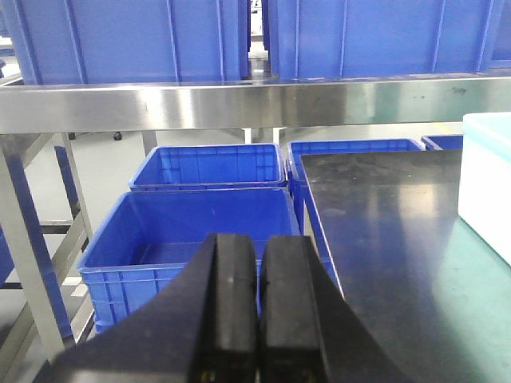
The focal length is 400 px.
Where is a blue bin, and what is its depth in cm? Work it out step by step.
Position in the image: (322, 37)
Edge pixels: (271, 39), (495, 39)
Size in pixels = 495 − 271 = 224 px
Physical size ≈ 32.9 cm
Depth = focal length × physical size ÷ size in pixels = 400 × 32.9 ÷ 224 = 58.8 cm
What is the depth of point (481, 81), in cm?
53.3
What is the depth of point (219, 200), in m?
1.058
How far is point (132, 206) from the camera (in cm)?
105.4
